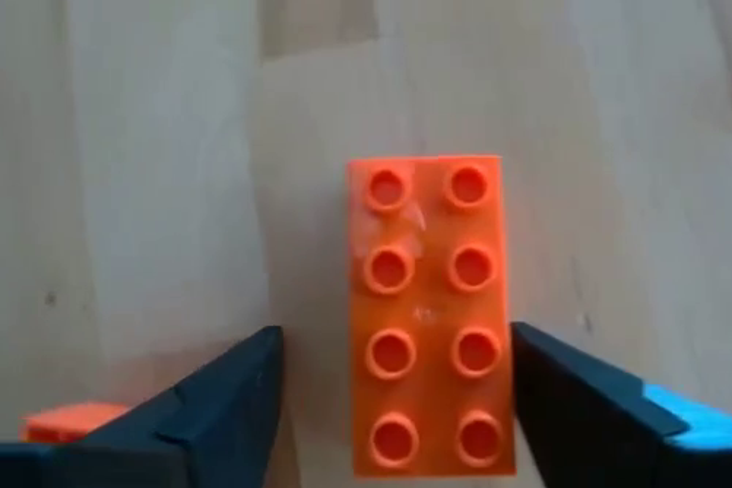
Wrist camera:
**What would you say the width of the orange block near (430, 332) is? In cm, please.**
2.9 cm, roughly.

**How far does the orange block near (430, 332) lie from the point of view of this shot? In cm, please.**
About 8.7 cm.

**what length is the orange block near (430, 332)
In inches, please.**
I'd guess 2.3 in.

